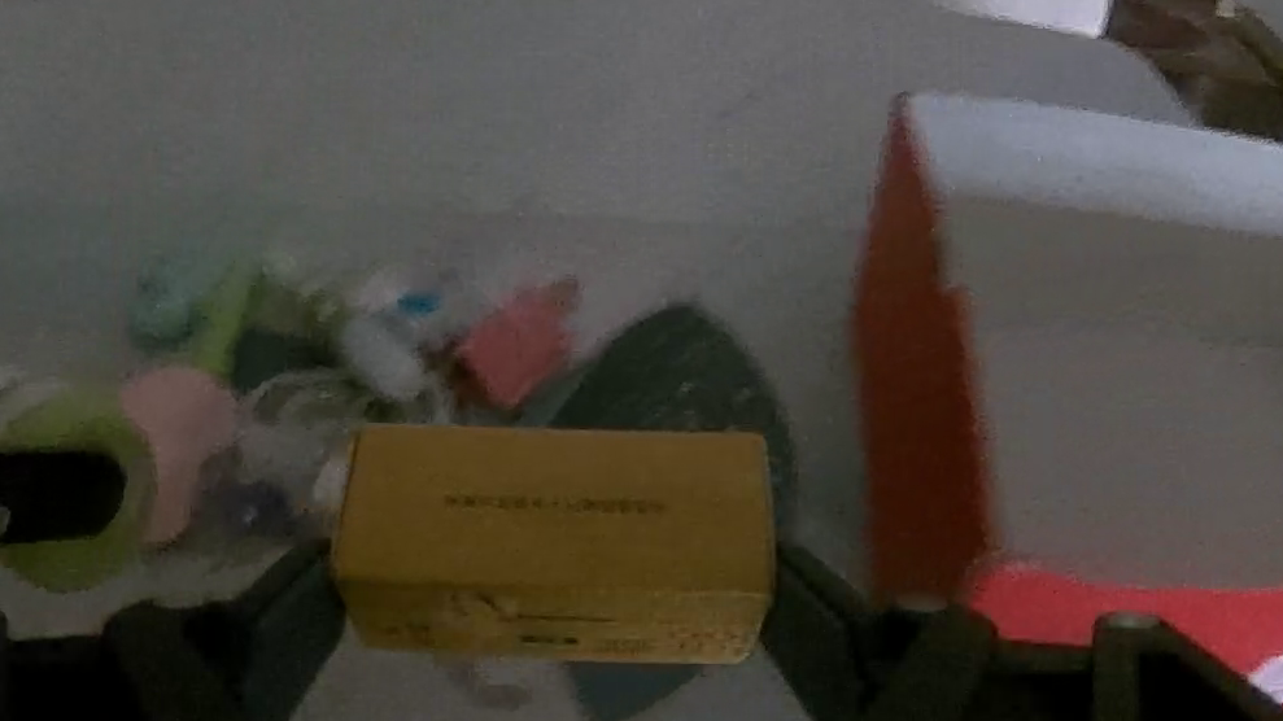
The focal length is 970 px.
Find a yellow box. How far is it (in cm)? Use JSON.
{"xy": [550, 545], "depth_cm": 13.7}
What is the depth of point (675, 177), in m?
0.48
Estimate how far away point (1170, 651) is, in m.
0.08
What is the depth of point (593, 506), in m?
0.14
